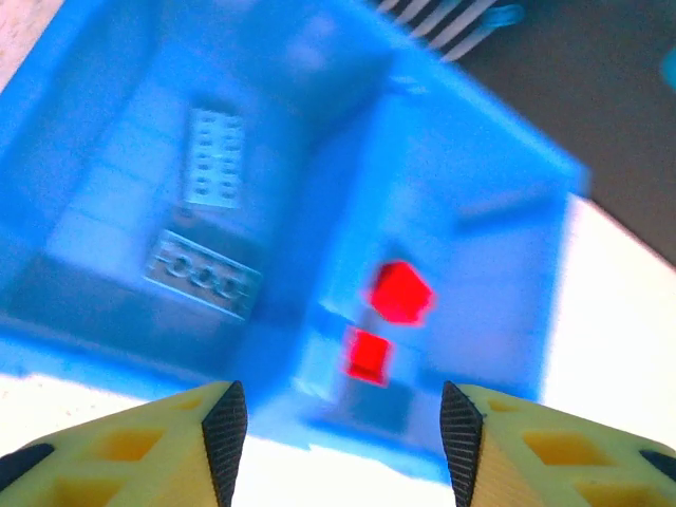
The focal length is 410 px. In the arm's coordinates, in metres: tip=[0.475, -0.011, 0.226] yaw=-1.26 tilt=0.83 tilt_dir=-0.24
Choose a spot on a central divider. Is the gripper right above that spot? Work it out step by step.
Central divider: at (338, 264)
Going straight down, the gripper lands at: (192, 361)
Gap right in the picture ≈ 0.045 m
Gap up in the picture ≈ 0.050 m
Picture right, in the arm's axes = (cos(yaw), sin(yaw)) = (cos(-1.26), sin(-1.26)) = (0.306, -0.952)
Picture up, in the arm's axes = (-sin(yaw), cos(yaw)) = (0.952, 0.306)
Move = gap right × picture right + gap up × picture up = 0.045 × (0.306, -0.952) + 0.050 × (0.952, 0.306) = (0.061, -0.028) m
New position = tip + move = (0.475, -0.011) + (0.061, -0.028) = (0.536, -0.039) m
Length of the move = √(0.061² + (-0.028)²) = 0.067 m
Lined up (within 0.02 m)? 0.067 ≥ 0.02, so no
